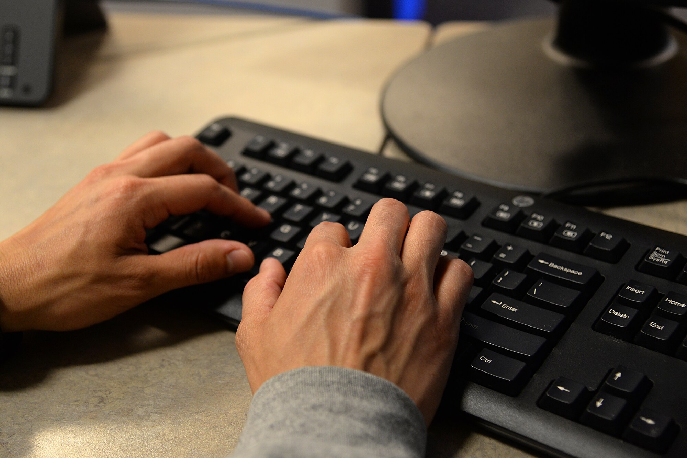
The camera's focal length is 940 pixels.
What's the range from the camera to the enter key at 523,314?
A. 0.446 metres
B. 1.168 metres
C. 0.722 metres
A. 0.446 metres
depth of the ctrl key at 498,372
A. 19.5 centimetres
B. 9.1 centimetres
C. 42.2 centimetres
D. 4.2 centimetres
C. 42.2 centimetres
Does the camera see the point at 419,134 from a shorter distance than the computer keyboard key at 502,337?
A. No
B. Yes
A. No
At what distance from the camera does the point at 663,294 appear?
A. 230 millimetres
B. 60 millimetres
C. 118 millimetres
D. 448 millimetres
D. 448 millimetres
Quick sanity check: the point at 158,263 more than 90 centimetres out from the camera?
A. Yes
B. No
B. No
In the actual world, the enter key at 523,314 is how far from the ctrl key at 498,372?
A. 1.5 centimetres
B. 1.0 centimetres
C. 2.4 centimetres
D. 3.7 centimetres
D. 3.7 centimetres
